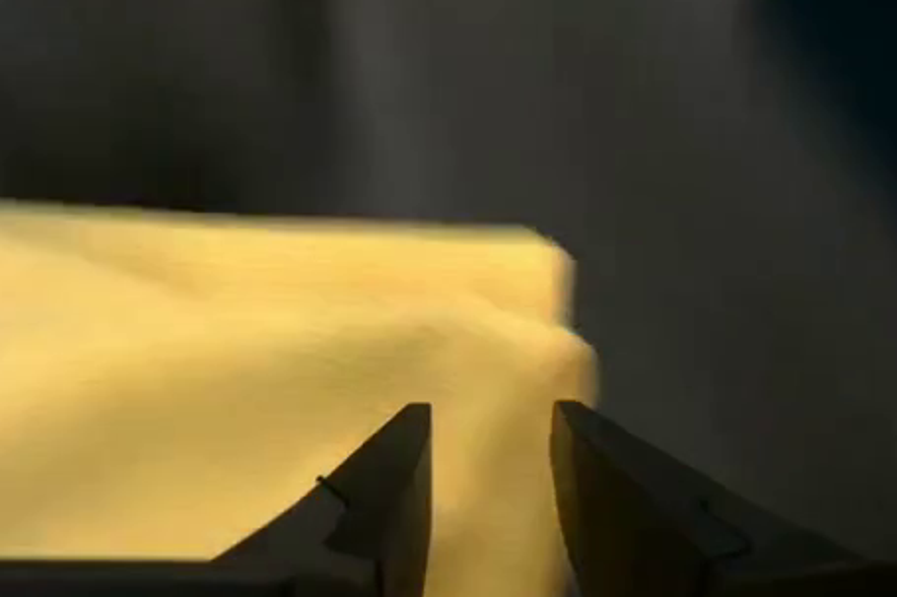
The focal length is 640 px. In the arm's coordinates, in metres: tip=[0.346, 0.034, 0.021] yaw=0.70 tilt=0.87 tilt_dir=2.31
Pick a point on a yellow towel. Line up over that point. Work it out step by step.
Yellow towel: pixel (91, 377)
Going straight down, the gripper lands at: (487, 468)
Gap right in the picture ≈ -0.084 m
Gap up in the picture ≈ 0.018 m
Picture right, in the arm's axes = (cos(yaw), sin(yaw)) = (cos(0.70), sin(0.70)) = (0.765, 0.644)
Picture up, in the arm's axes = (-sin(yaw), cos(yaw)) = (-0.644, 0.765)
Move = gap right × picture right + gap up × picture up = -0.084 × (0.765, 0.644) + 0.018 × (-0.644, 0.765) = (-0.076, -0.040) m
Target = tip + move = (0.346, 0.034) + (-0.076, -0.040) = (0.270, -0.006) m
Length of the move = √((-0.076)² + (-0.040)²) = 0.086 m
Lined up before the move (within 0.02 m)? 0.086 ≥ 0.02, so no
